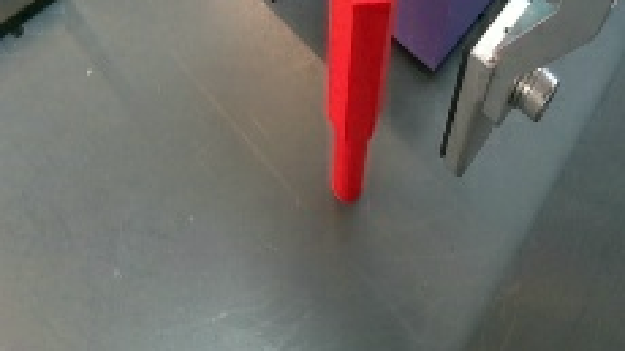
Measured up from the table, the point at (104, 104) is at 0 cm.
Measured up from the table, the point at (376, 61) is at 8 cm.
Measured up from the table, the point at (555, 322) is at 3 cm.
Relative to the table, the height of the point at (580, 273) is 3 cm.
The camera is 19 cm above the table.
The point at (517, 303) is 2 cm above the table.
